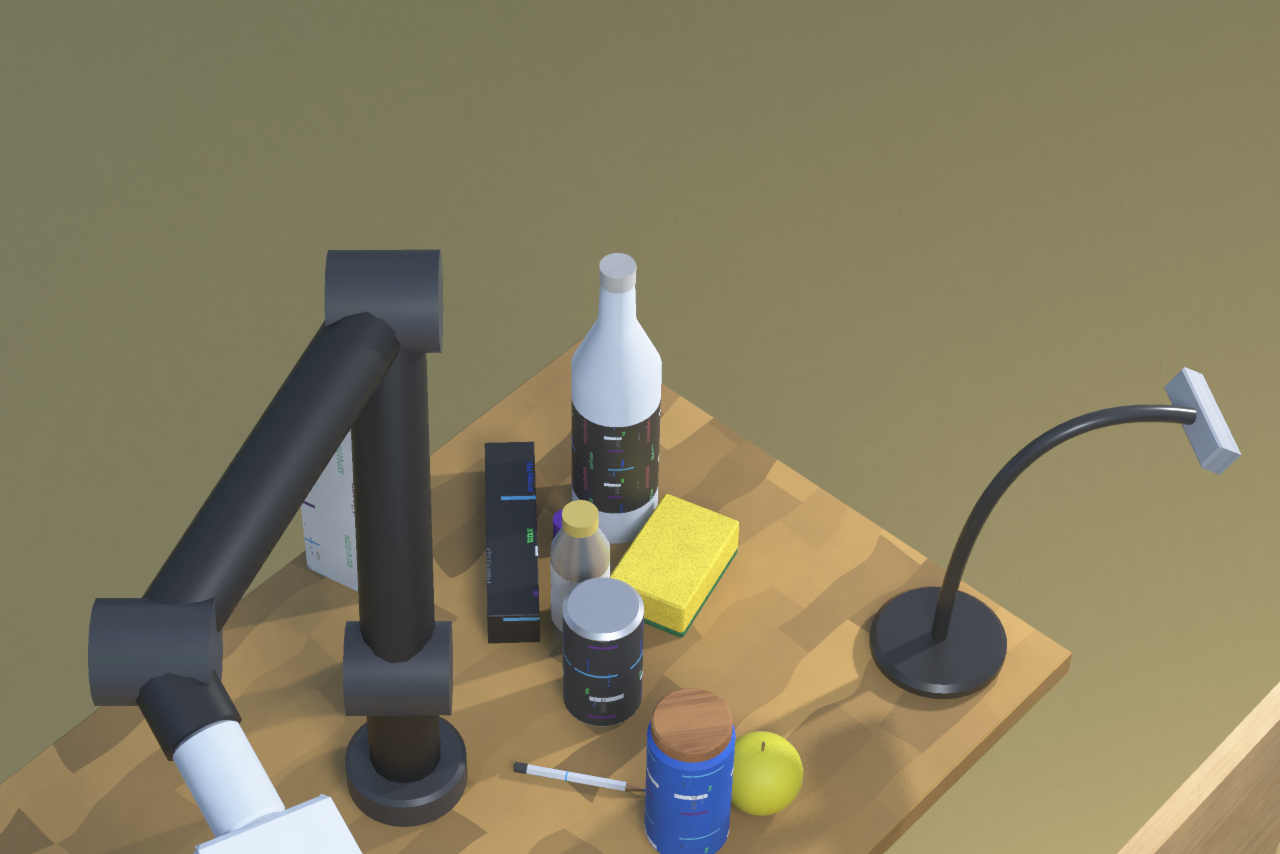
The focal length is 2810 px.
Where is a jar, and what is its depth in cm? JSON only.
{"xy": [689, 773], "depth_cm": 215.1}
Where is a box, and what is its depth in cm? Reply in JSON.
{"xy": [511, 543], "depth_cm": 242.0}
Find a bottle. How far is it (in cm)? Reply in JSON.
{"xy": [616, 409], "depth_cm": 234.5}
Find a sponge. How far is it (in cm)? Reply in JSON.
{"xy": [678, 562], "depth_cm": 240.4}
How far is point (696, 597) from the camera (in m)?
2.393
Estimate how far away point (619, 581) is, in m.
2.283
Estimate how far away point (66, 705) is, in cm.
322.8
